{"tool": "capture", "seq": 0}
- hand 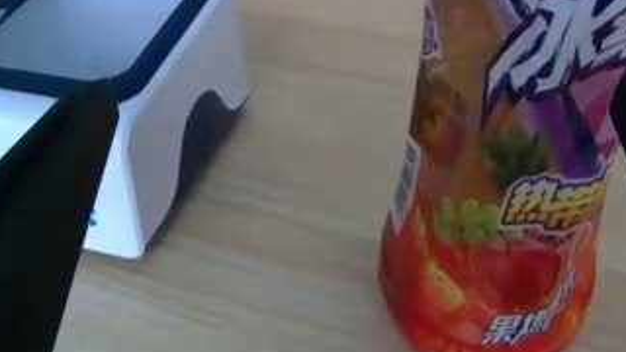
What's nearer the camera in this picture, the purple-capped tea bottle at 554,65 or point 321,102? the purple-capped tea bottle at 554,65
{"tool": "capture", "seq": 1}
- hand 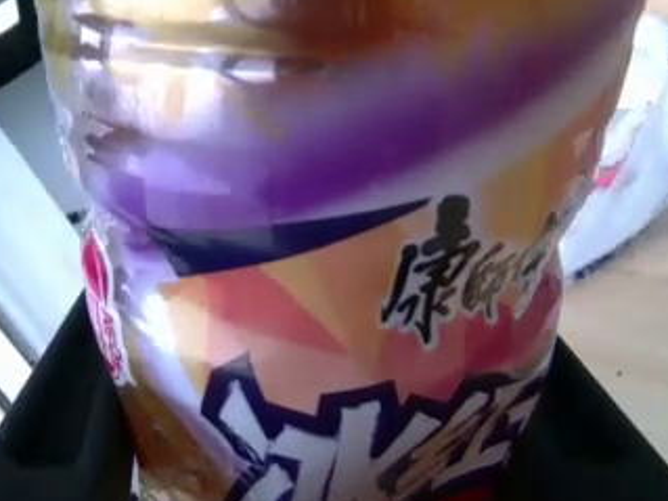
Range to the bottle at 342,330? 6.8 centimeters
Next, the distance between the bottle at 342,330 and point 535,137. 2.5 centimeters
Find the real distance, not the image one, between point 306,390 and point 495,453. 2.9 centimeters
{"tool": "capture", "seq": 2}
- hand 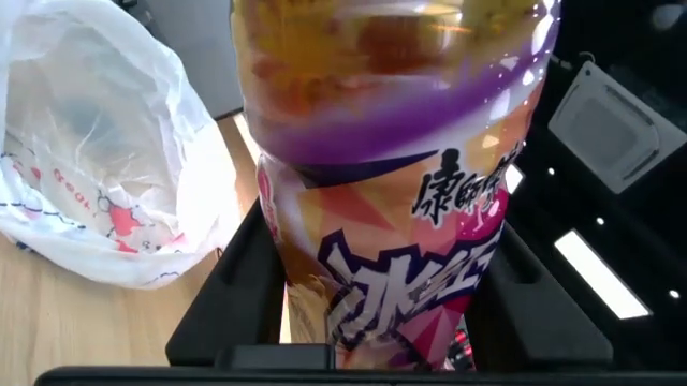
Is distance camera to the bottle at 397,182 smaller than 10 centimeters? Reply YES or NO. YES
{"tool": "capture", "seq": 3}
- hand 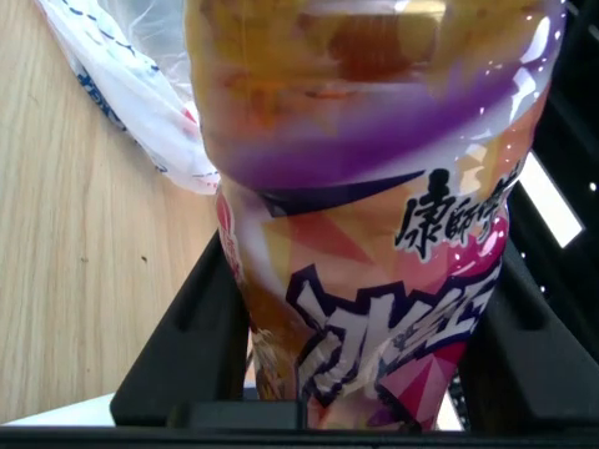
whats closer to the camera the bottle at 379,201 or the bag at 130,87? the bottle
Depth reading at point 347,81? 5.6 centimeters
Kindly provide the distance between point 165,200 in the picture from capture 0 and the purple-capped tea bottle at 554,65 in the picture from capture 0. 15.3 centimeters
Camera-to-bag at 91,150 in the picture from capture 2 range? 43.2 centimeters
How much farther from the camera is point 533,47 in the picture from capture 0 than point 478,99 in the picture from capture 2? 5.7 centimeters
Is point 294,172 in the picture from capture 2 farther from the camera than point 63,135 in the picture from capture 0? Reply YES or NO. NO
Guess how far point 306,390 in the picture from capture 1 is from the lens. 7.1 centimeters
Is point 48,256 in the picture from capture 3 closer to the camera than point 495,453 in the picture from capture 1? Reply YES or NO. NO
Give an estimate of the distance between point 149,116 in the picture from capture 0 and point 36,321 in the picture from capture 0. 13.1 centimeters
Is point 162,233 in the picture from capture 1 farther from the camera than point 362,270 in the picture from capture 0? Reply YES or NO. NO
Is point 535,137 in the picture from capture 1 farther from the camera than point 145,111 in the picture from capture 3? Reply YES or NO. NO
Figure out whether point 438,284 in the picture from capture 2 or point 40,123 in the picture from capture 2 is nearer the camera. point 438,284 in the picture from capture 2
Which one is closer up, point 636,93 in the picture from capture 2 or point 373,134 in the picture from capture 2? point 373,134 in the picture from capture 2
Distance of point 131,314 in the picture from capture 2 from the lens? 35.6 centimeters
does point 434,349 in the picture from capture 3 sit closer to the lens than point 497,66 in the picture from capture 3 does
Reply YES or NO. NO
